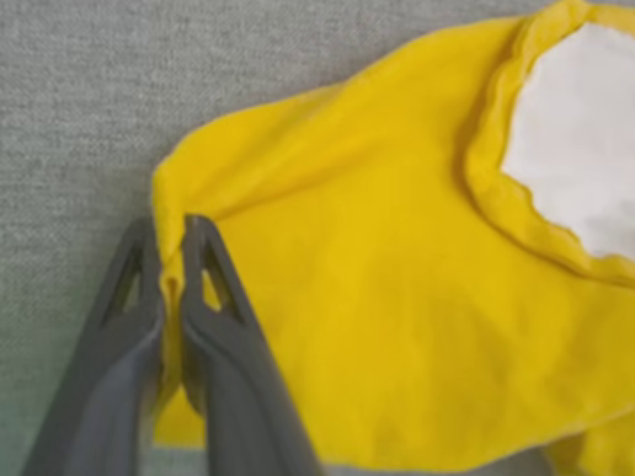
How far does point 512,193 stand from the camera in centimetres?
14.1

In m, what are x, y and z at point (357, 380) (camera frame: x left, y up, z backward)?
(-0.007, -0.026, -0.119)

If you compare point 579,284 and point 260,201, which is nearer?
point 260,201

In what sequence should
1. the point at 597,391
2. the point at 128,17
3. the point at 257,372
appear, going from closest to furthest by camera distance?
the point at 257,372 < the point at 128,17 < the point at 597,391

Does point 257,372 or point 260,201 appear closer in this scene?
point 257,372

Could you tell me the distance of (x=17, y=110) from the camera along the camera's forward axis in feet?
0.316

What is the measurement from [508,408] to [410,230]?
3.7 centimetres

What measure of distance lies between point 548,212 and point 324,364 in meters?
0.062

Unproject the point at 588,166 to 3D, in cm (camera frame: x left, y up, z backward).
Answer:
(-6.0, 1.7, -15.5)

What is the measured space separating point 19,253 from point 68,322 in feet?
0.050

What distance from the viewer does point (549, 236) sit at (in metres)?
0.140

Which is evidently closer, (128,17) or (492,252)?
(128,17)

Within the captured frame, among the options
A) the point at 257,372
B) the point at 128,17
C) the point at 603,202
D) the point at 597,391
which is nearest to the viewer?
the point at 257,372

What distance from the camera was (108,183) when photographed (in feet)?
0.343

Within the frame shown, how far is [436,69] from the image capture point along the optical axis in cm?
13.7

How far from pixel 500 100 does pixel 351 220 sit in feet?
0.153

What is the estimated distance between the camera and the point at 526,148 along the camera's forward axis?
0.484 feet

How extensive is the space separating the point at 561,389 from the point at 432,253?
1.30 inches

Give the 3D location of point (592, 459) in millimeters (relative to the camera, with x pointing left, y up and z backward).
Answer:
(-49, -40, -128)

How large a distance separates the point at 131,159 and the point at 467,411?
0.078 metres

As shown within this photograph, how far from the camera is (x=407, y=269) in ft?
0.416

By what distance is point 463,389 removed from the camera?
12.4cm

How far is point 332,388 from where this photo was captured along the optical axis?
11.6 cm
